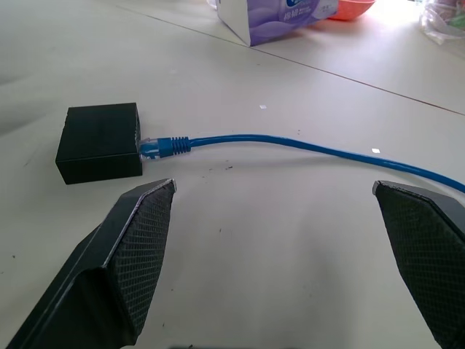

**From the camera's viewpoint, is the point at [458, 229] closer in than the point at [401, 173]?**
yes

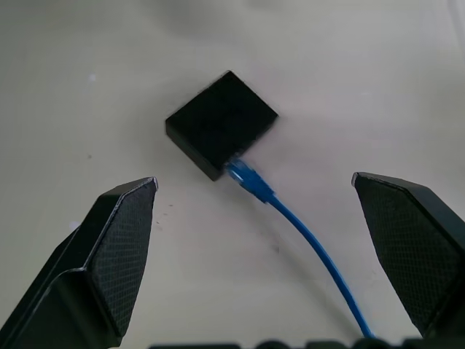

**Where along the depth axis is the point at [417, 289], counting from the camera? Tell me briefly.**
The point at [417, 289] sits about 71 mm away.

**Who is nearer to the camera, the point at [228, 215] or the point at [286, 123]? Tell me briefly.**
Should be the point at [228, 215].

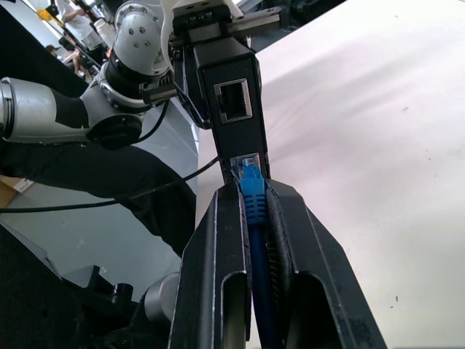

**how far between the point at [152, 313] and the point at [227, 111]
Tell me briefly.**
Straight line: 381 mm.

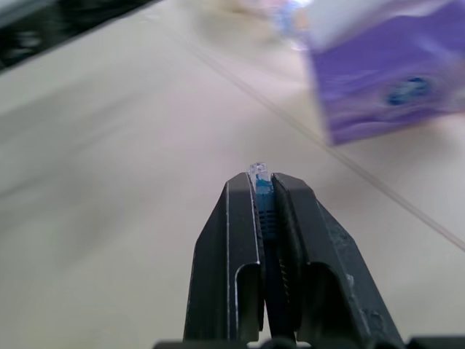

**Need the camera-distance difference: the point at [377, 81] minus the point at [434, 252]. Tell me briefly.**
by 30 mm

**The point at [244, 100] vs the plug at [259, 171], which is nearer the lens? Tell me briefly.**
The plug at [259, 171], by the look of it.

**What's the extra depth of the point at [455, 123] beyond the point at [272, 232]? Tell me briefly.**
It's 145 mm deeper.

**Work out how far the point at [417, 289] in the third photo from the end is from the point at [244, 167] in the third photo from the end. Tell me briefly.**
Looks like 116 mm.

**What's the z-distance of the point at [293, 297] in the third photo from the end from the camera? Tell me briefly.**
Approximately 162 mm.

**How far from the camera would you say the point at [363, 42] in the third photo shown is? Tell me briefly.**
About 408 mm from the camera.

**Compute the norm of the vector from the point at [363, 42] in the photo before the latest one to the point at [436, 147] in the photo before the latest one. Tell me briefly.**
Approximately 240 mm.

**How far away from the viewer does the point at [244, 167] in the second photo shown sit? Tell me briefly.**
It's about 175 mm away.

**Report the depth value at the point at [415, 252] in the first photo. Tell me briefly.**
Approximately 78 mm.

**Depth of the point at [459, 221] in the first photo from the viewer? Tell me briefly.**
67 mm.

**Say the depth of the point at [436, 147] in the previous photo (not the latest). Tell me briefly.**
It's roughly 236 mm from the lens.

